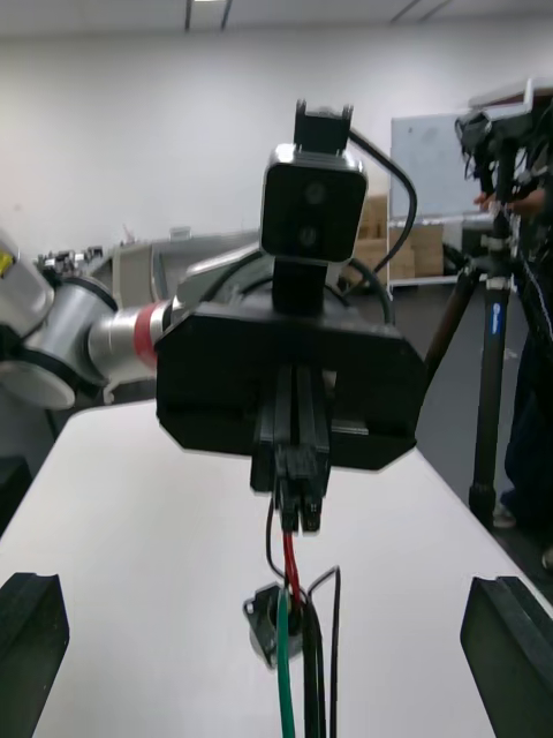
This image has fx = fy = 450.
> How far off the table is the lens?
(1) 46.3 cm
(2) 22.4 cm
1
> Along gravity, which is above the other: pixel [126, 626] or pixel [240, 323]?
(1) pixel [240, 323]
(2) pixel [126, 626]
1
